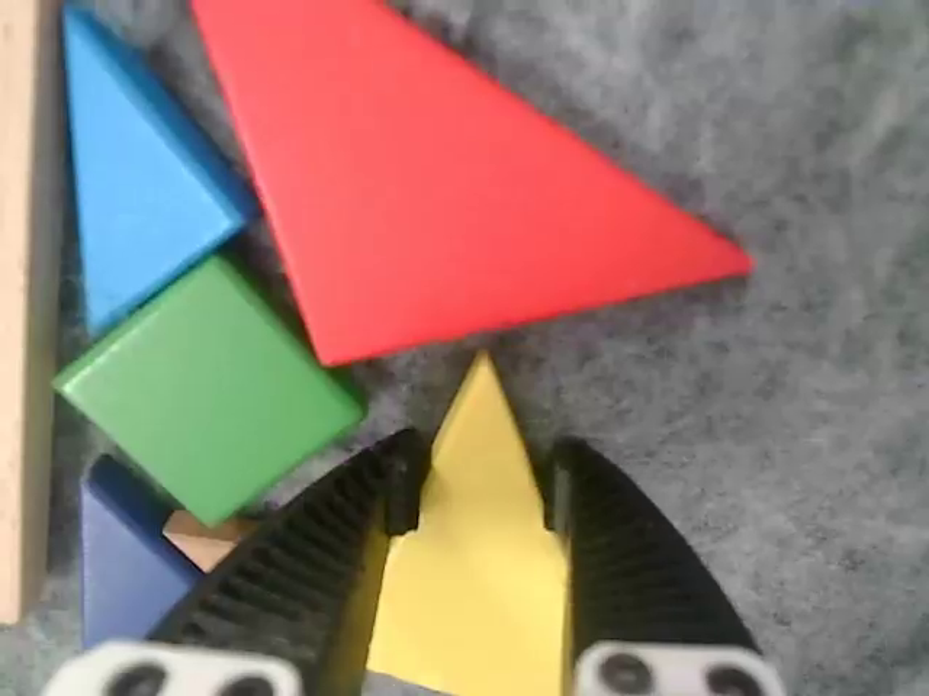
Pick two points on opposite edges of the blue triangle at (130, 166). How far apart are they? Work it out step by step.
Physical size ≈ 2.0 cm
Edges: (73, 172), (220, 159)
Size in pixels = √((220 - 73)² + (172 - 159)²) = 148 px
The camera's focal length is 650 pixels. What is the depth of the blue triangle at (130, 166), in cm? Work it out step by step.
Depth = focal length · physical size / size in pixels = 650 · 2.0 / 148 = 8.8 cm
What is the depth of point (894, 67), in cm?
8.9
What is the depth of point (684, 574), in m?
0.091
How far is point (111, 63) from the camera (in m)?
0.084
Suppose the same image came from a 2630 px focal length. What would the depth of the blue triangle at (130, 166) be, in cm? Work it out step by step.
Depth = focal length · physical size / size in pixels = 2630 · 2.0 / 148 = 35.5 cm
